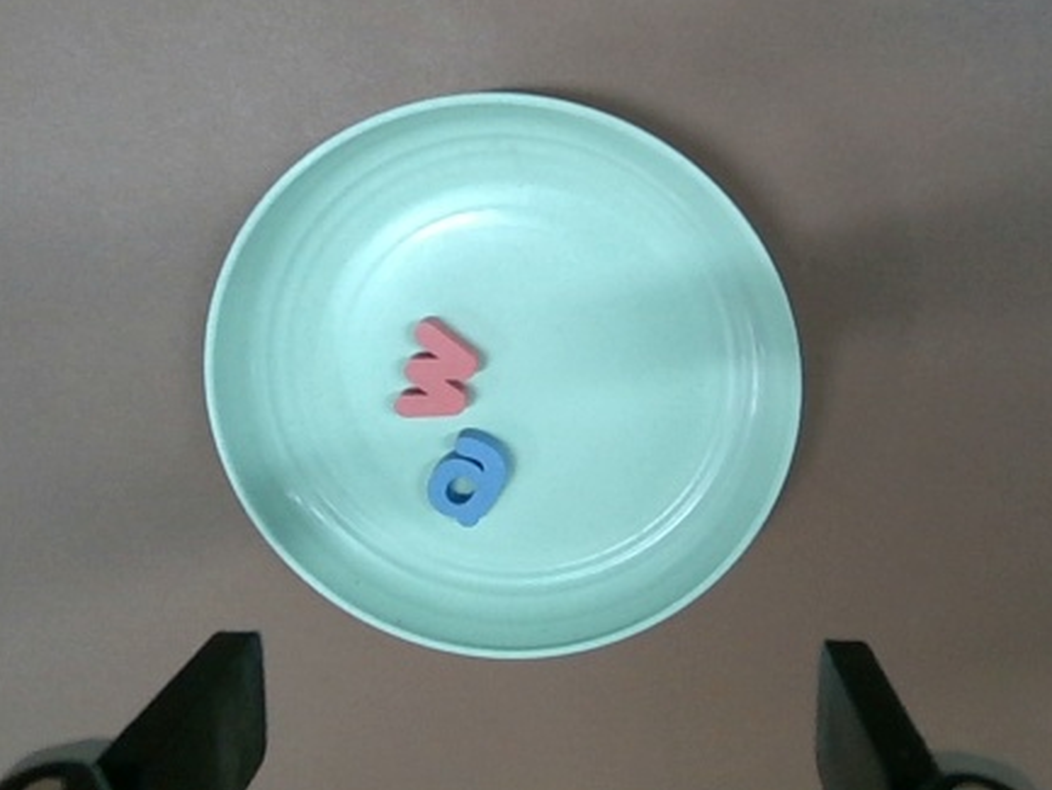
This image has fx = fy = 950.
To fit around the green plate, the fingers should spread 19.7 cm.
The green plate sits 32.4 cm from the camera.
